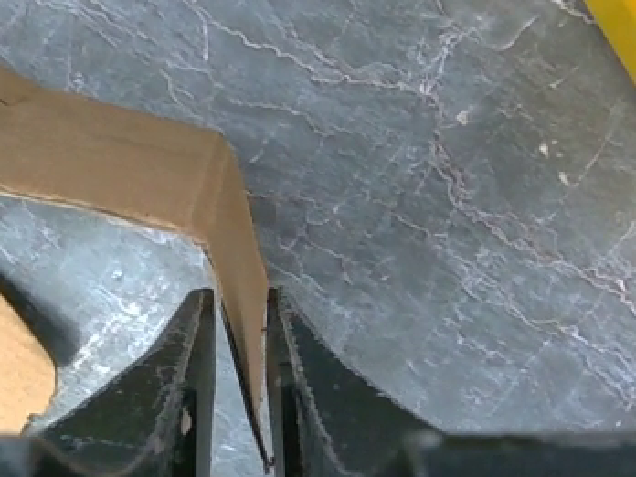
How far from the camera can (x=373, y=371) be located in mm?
224

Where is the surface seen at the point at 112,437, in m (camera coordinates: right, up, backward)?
(-0.022, -0.022, -0.077)

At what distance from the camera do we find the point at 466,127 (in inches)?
8.15

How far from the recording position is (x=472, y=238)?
0.216 m

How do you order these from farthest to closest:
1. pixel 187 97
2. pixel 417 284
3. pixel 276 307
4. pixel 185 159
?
pixel 417 284
pixel 187 97
pixel 185 159
pixel 276 307

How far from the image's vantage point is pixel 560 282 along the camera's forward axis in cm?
22.2

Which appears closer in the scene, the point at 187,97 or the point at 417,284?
the point at 187,97

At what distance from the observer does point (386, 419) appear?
0.277 ft

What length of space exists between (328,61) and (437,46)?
3.1 centimetres

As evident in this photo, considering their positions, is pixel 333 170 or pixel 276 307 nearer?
pixel 276 307

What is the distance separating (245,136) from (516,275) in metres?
0.091

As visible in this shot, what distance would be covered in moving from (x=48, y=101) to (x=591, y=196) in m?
0.155

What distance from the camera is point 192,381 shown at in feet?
0.321

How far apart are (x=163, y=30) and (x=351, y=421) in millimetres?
141

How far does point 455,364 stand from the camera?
0.226m

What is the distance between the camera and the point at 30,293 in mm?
207

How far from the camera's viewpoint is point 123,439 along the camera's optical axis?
0.250 feet

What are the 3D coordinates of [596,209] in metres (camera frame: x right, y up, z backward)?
(0.081, 0.009, -0.217)

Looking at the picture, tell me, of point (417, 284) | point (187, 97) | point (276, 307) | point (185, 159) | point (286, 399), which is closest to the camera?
point (286, 399)

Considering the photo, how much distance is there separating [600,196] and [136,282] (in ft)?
0.455

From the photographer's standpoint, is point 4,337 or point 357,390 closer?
point 357,390

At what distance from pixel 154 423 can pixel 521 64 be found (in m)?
0.160

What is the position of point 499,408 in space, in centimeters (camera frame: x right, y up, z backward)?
(5.6, -5.3, -23.1)
